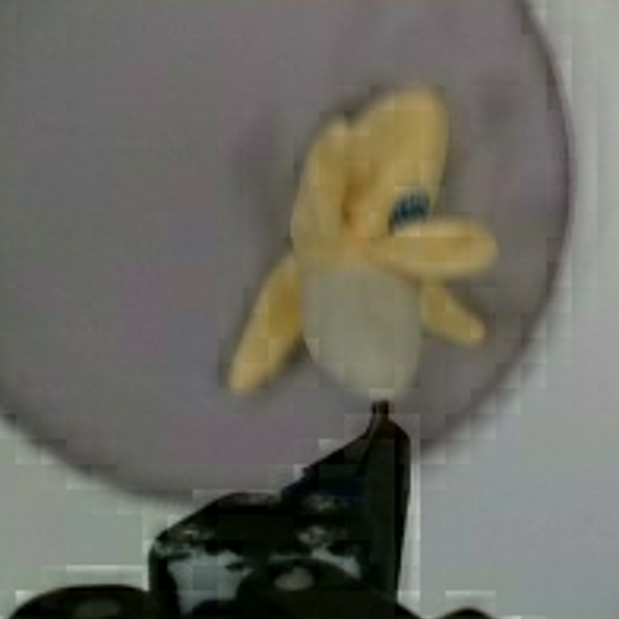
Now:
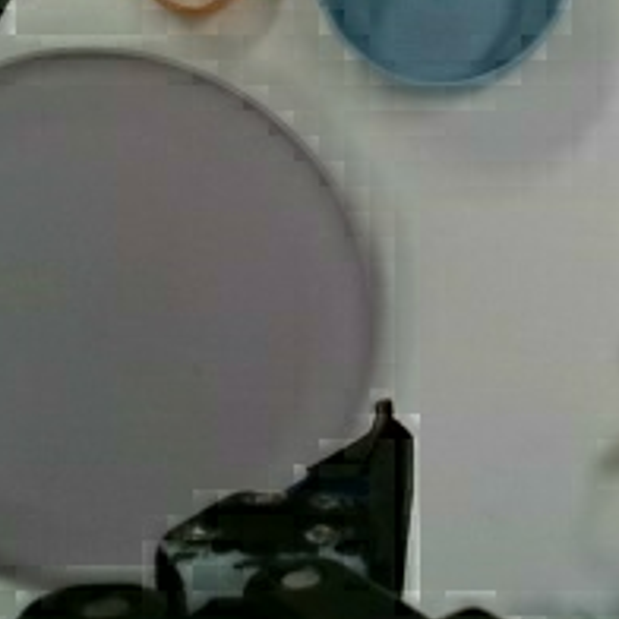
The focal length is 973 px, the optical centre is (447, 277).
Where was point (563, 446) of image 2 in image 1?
hidden
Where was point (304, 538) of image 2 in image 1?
on the gripper
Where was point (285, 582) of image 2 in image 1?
on the gripper
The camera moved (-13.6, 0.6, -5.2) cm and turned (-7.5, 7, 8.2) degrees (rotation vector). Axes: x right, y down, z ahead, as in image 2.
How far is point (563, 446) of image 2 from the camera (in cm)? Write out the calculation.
Match in image 1: hidden, so can't triangulate
Depth by eye ≈ 44.5 cm
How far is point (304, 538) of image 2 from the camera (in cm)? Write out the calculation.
Match in image 1: it moves with the camera, so can't triangulate
Depth by eye ≈ 11.3 cm
